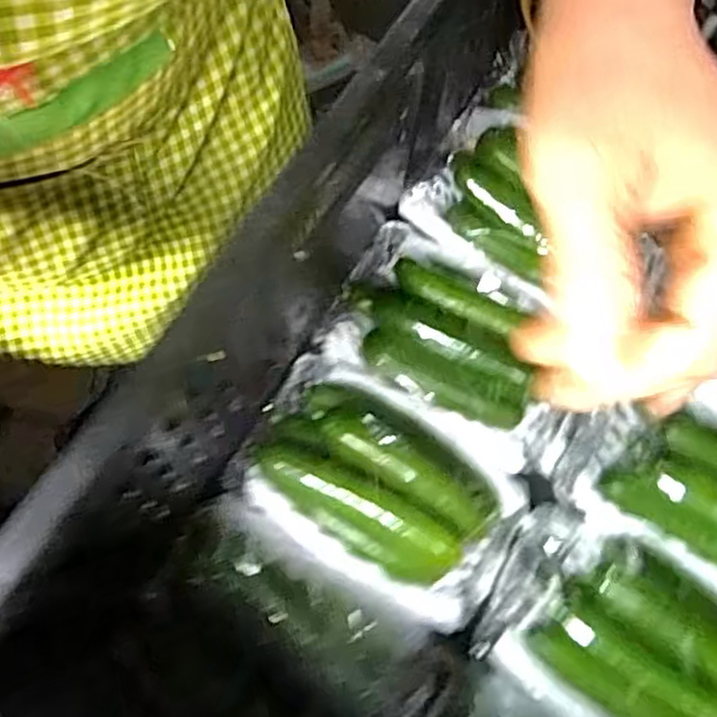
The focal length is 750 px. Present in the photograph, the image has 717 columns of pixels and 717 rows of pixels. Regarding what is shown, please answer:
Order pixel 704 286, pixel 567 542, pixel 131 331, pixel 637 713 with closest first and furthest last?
pixel 704 286 → pixel 637 713 → pixel 567 542 → pixel 131 331

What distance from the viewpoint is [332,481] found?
450 millimetres

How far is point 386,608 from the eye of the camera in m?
0.461

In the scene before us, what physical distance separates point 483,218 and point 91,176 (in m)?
0.255

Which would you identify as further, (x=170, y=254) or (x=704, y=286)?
(x=170, y=254)

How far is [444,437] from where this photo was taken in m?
0.488

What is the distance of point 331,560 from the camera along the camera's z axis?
0.461 meters

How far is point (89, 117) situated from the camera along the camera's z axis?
0.338 meters

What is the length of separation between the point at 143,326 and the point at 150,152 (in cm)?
15.7

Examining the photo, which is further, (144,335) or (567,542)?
(144,335)

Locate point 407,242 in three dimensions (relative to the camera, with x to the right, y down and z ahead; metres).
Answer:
(0.035, -0.084, 0.537)

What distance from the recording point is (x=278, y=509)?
18.46 inches

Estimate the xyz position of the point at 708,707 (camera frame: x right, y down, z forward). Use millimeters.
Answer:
(189, 188, 413)

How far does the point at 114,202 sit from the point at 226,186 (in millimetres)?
74

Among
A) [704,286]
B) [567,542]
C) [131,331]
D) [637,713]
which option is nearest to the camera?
[704,286]

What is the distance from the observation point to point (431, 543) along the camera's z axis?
44.4cm

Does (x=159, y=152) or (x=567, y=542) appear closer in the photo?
(x=159, y=152)

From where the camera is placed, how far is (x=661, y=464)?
0.464 meters

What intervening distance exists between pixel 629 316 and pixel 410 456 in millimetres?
272

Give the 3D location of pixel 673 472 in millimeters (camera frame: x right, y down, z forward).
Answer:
(191, 69, 460)

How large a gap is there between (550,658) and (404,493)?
128 mm

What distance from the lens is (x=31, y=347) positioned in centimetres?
54.3

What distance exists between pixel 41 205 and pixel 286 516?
9.24 inches
